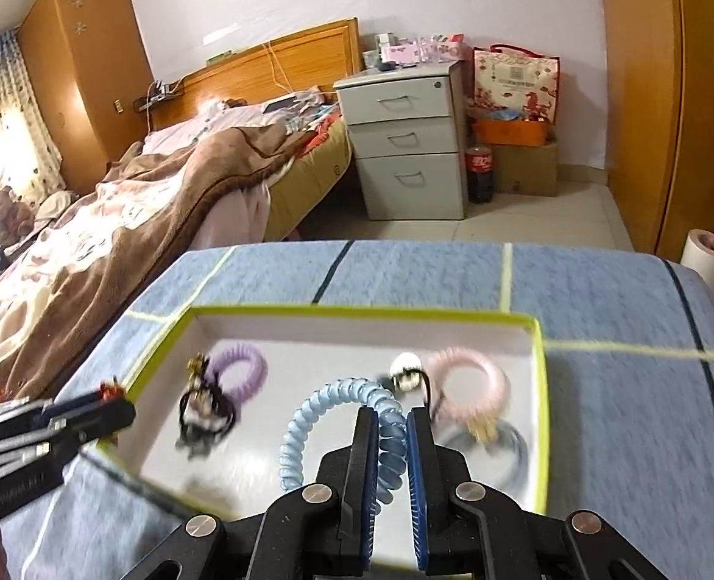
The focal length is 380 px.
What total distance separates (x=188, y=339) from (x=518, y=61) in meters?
1.456

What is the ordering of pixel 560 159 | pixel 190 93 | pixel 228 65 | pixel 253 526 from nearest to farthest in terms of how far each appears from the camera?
pixel 253 526
pixel 560 159
pixel 228 65
pixel 190 93

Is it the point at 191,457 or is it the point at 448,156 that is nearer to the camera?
the point at 191,457

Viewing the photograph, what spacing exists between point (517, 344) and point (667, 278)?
0.552 feet

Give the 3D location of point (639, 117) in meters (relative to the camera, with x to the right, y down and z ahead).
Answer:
(0.817, -0.546, 0.792)

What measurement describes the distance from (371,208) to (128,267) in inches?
38.80

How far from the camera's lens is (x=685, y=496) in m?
0.117

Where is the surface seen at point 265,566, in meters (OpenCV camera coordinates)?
(-0.016, 0.045, 0.048)

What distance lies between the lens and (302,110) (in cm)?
141.3

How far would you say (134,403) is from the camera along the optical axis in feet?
0.795

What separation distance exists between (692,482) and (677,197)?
879mm

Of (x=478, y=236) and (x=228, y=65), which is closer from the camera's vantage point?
(x=478, y=236)

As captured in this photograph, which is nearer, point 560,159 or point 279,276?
point 279,276

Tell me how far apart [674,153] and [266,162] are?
1.118m

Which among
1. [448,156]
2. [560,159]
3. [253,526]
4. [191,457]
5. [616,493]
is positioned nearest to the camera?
[253,526]

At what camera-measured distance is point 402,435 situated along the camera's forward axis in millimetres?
112

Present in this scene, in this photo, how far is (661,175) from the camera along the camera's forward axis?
2.224ft

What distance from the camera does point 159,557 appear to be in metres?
0.048

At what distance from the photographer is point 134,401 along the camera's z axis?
24.2 cm

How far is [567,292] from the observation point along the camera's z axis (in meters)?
0.256

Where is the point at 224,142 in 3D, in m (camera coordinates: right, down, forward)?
(-0.385, -0.428, 0.980)

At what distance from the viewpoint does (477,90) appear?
1281 millimetres

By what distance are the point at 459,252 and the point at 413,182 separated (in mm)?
1072
